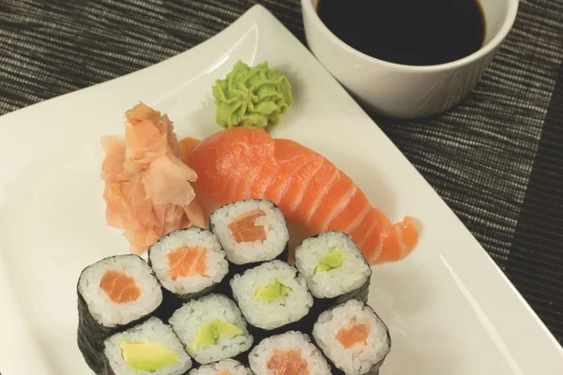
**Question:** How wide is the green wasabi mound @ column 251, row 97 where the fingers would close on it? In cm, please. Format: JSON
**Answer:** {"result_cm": 2.8}

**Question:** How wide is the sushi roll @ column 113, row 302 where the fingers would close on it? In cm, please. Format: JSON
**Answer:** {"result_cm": 2.4}

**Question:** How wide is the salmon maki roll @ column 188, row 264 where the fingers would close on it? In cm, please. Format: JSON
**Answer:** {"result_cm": 2.6}

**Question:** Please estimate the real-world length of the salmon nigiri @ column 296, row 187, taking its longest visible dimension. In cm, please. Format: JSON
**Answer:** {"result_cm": 8.6}

